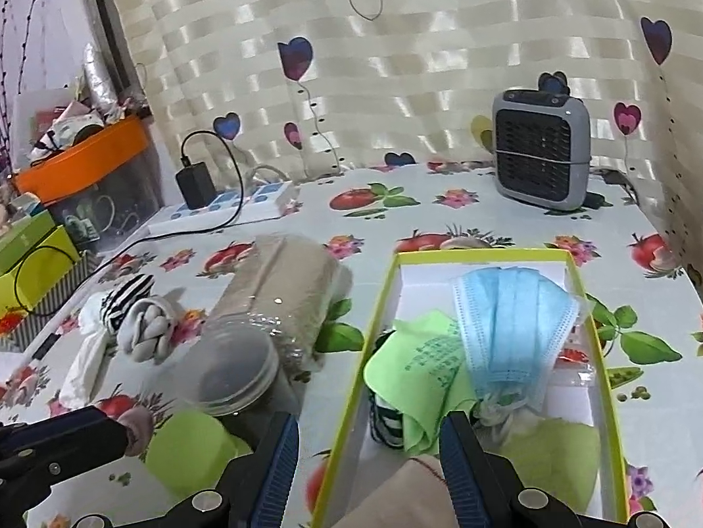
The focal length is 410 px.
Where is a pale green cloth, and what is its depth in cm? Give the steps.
Pixel: (420, 373)
Edges: (376, 395), (468, 373)
Apparent size = √((468 − 376)² + (395 − 373)²) = 95 px
True size ≈ 5.5 cm
Distance = focal length × true size ÷ apparent size = 410 × 5.5 ÷ 95 = 23.7 cm
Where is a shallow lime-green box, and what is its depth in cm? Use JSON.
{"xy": [417, 284], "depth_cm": 34.4}
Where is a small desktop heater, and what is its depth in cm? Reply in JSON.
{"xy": [540, 126], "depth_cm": 36.1}
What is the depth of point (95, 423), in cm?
14.0
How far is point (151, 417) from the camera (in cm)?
30.0
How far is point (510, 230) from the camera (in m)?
0.401
